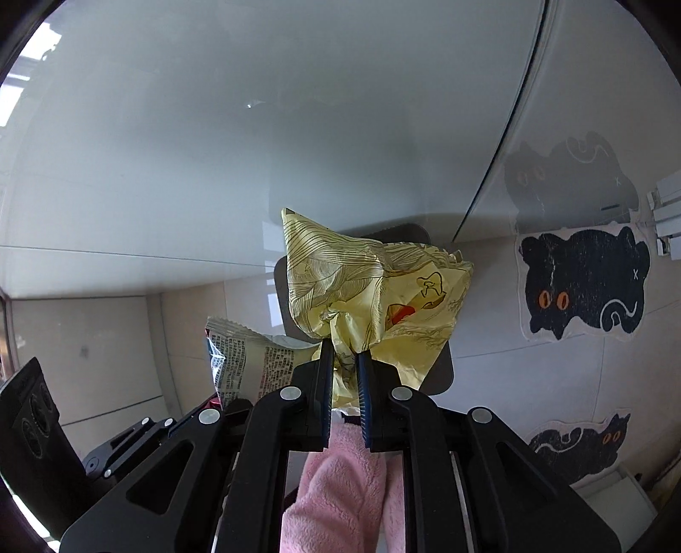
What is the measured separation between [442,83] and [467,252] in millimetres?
581

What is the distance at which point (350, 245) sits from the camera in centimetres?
10.7

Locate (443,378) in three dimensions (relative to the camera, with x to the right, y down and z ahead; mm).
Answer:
(117, 111, 264)

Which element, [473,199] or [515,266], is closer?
[473,199]

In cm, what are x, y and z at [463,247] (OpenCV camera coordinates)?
(30.4, -7.9, 59.0)

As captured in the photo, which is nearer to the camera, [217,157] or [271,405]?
[271,405]

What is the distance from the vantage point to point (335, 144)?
0.121m

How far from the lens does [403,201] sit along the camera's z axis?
22.5cm

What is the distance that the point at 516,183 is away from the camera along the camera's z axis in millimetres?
185

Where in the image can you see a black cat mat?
(583,285)

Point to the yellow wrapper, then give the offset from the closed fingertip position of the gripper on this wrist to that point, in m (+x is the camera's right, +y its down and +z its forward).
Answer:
[362, 289], offset (0.008, -0.032, -0.023)

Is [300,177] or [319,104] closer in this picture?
[319,104]

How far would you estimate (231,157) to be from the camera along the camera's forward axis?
11.6 centimetres

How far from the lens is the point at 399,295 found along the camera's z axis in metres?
0.111

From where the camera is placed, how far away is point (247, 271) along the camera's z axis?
611 mm

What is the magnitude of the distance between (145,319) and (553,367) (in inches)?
58.98

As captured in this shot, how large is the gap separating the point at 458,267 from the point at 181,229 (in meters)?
0.227

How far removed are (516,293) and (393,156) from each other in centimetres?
58.3

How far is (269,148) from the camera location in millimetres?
115
